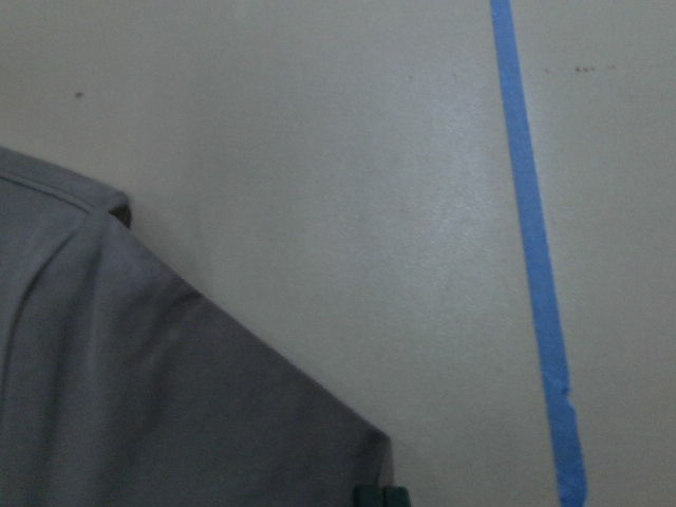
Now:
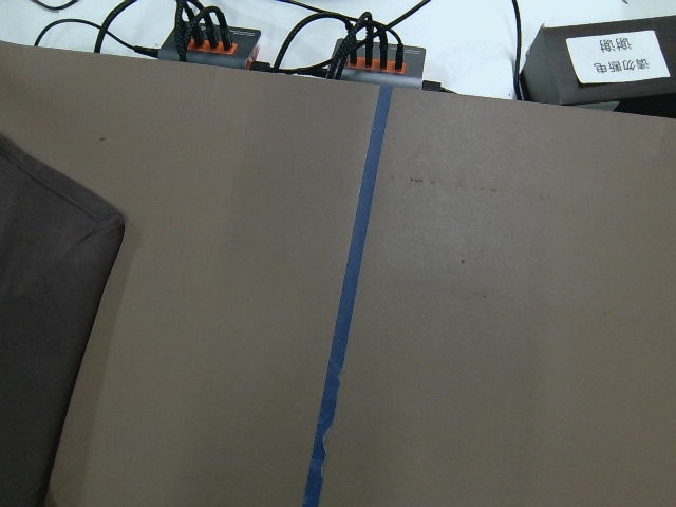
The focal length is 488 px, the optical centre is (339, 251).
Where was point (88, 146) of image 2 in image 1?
[58, 107]
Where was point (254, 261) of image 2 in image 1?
[360, 229]
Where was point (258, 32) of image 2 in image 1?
out of view
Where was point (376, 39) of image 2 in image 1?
out of view
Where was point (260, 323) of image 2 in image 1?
[398, 329]
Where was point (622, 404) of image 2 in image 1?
out of view
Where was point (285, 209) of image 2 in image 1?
[392, 143]
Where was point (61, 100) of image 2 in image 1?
[11, 54]
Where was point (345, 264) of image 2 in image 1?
[517, 208]
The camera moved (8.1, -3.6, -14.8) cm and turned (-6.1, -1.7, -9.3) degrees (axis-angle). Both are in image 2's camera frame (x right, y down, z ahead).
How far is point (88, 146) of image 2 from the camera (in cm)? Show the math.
Same point in image 1: (58, 107)
Lens distortion: small
With the camera's turn undone = (58, 107) rotated by (6.1, 1.7, 9.3) degrees = (97, 7)
Shift in y = 7 - 146 = -139 px
Pixels from centre = 7 - 251 = -244 px
Depth = (focal length * move down - pixels from centre * move ahead) / shift = (488 * (-3.6) - (-244) * (-14.8)) / (-139) = (-1756.8 - 3611.2) / (-139) = -5368 / (-139) = 38.6 cm
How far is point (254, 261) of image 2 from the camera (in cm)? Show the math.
Same point in image 1: (360, 229)
Lens distortion: small
With the camera's turn undone = (360, 229) rotated by (6.1, 1.7, 9.3) degrees = (382, 182)
Shift in x = 382 - 254 = 128 px
Pixels from centre = 382 - 339 = 43 px
Depth = (focal length * move right - pixels from centre * move ahead) / shift = (488 * 8.1 - 43 * (-14.8)) / 128 = (3952.8 - (-636.4)) / 128 = 4589.2 / 128 = 35.9 cm
